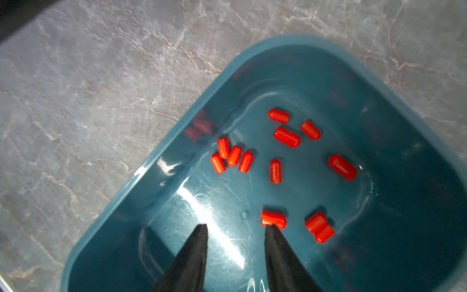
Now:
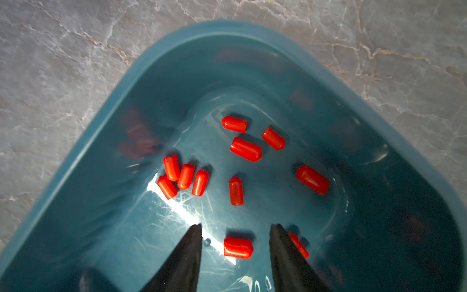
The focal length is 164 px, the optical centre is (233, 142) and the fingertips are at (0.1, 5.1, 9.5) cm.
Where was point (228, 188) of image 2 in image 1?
[269, 168]
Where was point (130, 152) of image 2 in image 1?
[194, 134]
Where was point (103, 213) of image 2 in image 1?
[164, 181]
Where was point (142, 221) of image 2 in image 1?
[193, 190]
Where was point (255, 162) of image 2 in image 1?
[294, 148]
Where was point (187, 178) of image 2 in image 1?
[236, 157]
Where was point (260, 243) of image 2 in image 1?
[292, 218]
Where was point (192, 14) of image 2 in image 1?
[249, 26]
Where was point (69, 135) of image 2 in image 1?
[140, 116]
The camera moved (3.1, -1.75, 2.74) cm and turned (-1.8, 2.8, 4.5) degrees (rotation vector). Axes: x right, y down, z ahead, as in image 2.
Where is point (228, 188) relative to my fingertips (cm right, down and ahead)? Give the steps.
In image 1: (269, 168)
Lens distortion: small
Corrected for the turn = (269, 168) rotated by (1.8, -2.8, -4.5) degrees = (262, 160)
Parallax in x = 262 - 228 = 34 px
Pixels from centre = 262 - 233 = 29 px
Depth = (focal length * move right - pixels from centre * move ahead) / parallax = (164 * 3.1 - 29 * 2.74) / 34 = (508.4 - 79.46) / 34 = 428.94 / 34 = 12.6 cm
Right of the camera: about -0.4 cm
Down from the camera: about 3.3 cm
Offset = (right, down, depth) - fingertips = (-0.4, 3.3, 12.6) - (0.1, 5.1, 9.5) = (-0.5, -1.8, 3.1) cm
Would the fingertips close on that exact spot? no
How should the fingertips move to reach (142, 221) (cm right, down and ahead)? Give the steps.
In image 1: (193, 190)
Lens distortion: small
Corrected for the turn = (193, 190) rotated by (1.8, -2.8, -4.5) degrees = (189, 188)
Parallax in x = 189 - 142 = 47 px
Pixels from centre = 189 - 233 = -44 px
Depth = (focal length * move right - pixels from centre * move ahead) / parallax = (164 * 3.1 - (-44) * 2.74) / 47 = (508.4 - (-120.56)) / 47 = 628.96 / 47 = 13.4 cm
Right of the camera: about -7.5 cm
Down from the camera: about 6.0 cm
Offset = (right, down, depth) - fingertips = (-7.5, 6.0, 13.4) - (0.1, 5.1, 9.5) = (-7.6, 0.9, 3.9) cm
Would the fingertips close on that exact spot? no
